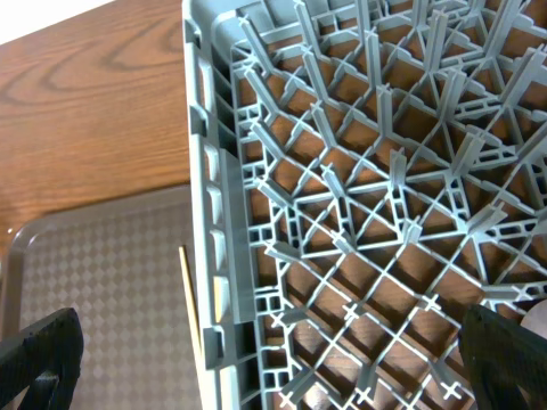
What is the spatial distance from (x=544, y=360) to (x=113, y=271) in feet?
1.403

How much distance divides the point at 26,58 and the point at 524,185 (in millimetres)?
673

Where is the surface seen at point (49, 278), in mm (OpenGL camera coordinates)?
(-273, -90, -448)

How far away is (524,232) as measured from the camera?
0.299 m

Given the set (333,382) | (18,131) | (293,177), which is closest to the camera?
(333,382)

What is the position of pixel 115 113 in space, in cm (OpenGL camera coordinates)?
(-20.6, 12.0, -48.0)

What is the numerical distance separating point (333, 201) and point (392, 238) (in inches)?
2.51

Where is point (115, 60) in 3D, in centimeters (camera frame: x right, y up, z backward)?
(-21.6, 19.7, -50.1)

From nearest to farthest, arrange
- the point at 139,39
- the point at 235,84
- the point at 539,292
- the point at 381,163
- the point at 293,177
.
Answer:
the point at 539,292, the point at 381,163, the point at 293,177, the point at 235,84, the point at 139,39

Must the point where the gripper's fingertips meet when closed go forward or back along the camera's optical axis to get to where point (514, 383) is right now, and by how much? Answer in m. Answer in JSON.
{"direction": "back", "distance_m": 0.021}

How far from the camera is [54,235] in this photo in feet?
1.510

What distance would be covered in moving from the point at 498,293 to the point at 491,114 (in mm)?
157

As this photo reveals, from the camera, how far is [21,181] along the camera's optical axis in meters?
0.505

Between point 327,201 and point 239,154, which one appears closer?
point 327,201

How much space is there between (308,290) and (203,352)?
0.120 m

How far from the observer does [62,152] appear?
493 millimetres

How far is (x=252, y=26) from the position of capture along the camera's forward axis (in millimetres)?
343

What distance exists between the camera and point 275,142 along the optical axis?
34.8cm

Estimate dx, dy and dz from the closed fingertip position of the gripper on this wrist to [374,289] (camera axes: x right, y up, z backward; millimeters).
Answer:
(90, -41, -232)

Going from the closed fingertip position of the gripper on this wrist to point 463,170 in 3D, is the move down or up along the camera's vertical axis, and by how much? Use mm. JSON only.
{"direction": "up", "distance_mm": 64}

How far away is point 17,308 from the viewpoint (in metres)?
0.452

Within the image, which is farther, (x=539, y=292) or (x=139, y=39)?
(x=139, y=39)

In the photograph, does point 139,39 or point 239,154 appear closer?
point 239,154

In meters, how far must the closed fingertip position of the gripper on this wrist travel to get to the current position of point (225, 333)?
0.212

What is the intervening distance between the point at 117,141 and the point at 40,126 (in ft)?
0.469

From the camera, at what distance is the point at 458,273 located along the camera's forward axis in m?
0.310

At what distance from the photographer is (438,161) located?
32.9 cm
